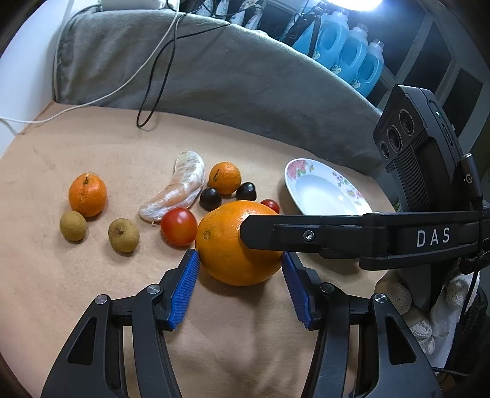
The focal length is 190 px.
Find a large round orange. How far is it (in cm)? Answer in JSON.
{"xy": [225, 256], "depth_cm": 11.2}
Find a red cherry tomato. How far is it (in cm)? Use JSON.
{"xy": [179, 224], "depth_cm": 14.4}
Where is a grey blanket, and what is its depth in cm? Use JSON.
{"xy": [233, 76], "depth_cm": 26.3}
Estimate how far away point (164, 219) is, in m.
0.145
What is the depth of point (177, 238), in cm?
14.4
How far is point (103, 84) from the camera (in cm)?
21.6
